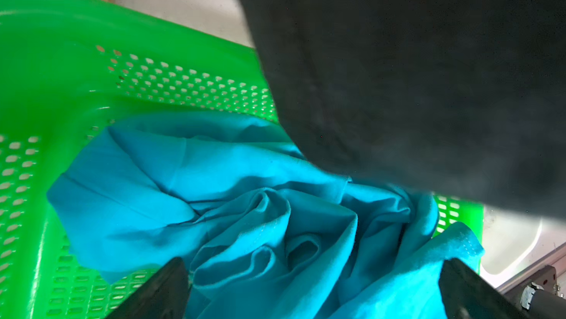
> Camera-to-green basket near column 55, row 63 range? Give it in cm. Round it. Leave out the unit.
13
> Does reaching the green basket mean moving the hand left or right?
left
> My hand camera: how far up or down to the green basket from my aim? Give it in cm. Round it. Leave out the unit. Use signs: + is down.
-6
